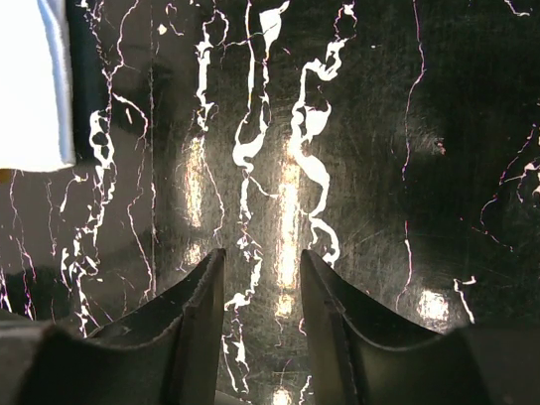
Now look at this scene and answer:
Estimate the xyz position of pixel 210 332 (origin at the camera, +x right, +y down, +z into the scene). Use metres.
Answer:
(-0.017, 0.037, 0.109)

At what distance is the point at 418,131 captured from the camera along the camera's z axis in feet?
0.658

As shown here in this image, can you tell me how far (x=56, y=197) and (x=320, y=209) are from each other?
0.777ft

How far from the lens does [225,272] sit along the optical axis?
266mm

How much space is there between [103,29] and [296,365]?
0.272m

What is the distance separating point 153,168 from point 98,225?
7.8 centimetres

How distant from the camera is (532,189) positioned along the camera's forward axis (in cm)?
18.3

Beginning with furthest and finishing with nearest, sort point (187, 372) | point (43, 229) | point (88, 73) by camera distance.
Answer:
point (43, 229) > point (88, 73) > point (187, 372)

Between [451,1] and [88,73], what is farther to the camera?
[88,73]

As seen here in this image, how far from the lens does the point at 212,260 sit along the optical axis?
0.131 m

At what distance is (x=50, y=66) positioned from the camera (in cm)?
29.0

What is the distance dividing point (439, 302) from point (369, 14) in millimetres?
157

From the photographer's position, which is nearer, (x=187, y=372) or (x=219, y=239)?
(x=187, y=372)

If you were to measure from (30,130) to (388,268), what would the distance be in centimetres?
29.3

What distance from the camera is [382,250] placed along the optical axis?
0.218 m

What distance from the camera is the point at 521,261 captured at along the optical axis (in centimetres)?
18.9

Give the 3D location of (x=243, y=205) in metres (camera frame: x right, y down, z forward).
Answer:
(-0.017, 0.002, 0.252)

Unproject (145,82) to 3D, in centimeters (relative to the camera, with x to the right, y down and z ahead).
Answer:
(-8.7, -8.3, 27.1)

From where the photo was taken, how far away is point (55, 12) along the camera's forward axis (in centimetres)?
28.6

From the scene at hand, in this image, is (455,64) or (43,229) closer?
(455,64)

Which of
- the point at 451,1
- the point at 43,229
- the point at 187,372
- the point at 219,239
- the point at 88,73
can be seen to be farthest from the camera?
the point at 43,229

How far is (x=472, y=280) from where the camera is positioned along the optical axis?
0.200 m

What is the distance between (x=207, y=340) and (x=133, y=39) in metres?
0.237
